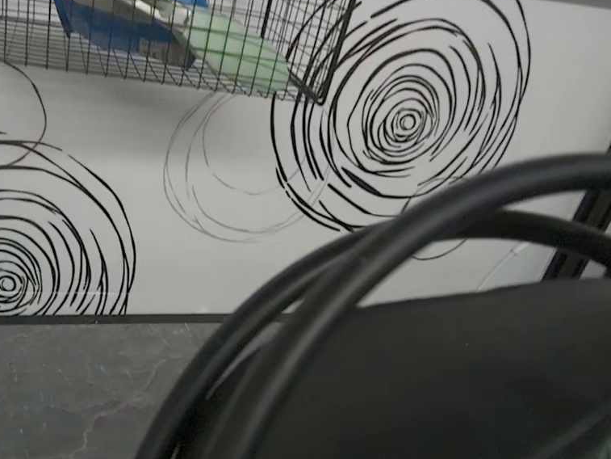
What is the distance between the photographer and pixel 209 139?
0.60 m

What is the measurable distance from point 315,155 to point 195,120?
0.506ft

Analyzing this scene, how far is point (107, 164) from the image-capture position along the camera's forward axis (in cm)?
56.7

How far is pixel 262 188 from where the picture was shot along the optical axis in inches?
25.81

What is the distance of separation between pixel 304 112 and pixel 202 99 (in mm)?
121

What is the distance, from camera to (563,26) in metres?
0.70

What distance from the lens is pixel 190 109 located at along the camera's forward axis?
0.58 meters

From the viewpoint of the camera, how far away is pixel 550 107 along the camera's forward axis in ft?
2.48

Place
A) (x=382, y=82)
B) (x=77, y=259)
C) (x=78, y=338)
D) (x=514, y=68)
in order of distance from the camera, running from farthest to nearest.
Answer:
(x=514, y=68) → (x=382, y=82) → (x=77, y=259) → (x=78, y=338)

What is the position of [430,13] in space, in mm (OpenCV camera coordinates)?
(128, -220, 633)

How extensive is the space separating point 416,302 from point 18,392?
49.4 centimetres

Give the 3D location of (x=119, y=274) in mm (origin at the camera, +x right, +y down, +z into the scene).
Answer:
(-228, 52, 628)

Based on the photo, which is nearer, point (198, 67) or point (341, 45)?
point (198, 67)

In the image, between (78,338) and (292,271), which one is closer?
(292,271)

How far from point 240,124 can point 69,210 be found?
0.22 metres

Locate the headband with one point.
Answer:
(458, 385)

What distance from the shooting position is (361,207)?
0.72 meters

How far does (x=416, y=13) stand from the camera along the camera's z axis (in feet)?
2.06
